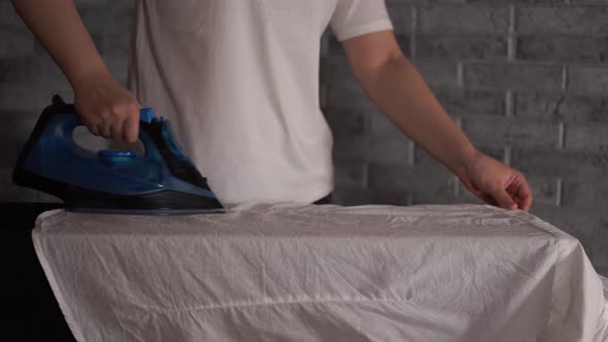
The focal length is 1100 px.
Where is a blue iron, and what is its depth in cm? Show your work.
Pixel: (111, 169)
Endpoints: (23, 150), (221, 204)
Size in the image = √((221 - 23)² + (204 - 150)²) = 205 px
Physical size ≈ 27.9 cm
Distance = focal length · physical size / size in the image = 1100 · 27.9 / 205 = 149.7 cm
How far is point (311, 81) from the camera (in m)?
1.774
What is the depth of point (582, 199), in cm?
222.7
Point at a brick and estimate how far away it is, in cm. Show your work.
Pixel: (511, 132)
Endpoints: (464, 129), (559, 136)
Size in the image = √((559 - 464)² + (136 - 129)²) = 95 px
Physical size ≈ 19.4 cm
Distance = focal length · physical size / size in the image = 1100 · 19.4 / 95 = 224.6 cm
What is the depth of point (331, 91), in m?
2.365
